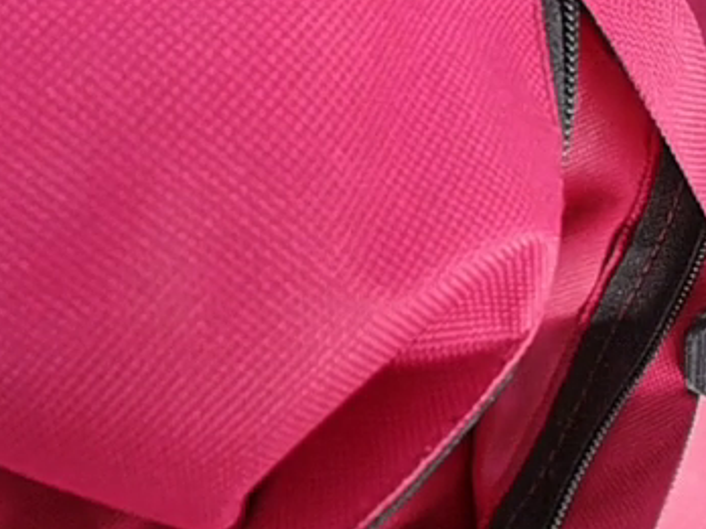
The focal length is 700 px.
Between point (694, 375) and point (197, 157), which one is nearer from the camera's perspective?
point (197, 157)

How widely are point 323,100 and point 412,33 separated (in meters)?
0.016

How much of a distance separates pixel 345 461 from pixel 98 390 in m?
0.036

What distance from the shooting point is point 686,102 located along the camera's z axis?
107 millimetres

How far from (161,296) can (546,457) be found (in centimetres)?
8.8

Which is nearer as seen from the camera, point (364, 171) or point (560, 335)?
point (364, 171)

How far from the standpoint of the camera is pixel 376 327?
86 mm

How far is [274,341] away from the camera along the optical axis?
84 mm

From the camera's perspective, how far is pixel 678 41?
0.104 metres

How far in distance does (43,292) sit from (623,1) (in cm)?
9.4

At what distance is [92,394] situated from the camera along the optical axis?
0.251ft

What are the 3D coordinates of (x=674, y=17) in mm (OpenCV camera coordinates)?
(55, -40, 103)

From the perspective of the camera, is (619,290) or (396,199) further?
(619,290)

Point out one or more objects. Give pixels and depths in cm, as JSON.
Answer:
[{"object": "parted zipper", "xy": [579, 388], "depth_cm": 13.0}]

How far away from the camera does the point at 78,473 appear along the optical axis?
3.13 inches

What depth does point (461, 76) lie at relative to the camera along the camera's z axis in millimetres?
90

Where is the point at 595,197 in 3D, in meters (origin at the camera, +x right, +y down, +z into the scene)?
(0.045, -0.012, 0.123)

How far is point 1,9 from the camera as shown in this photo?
0.064 metres
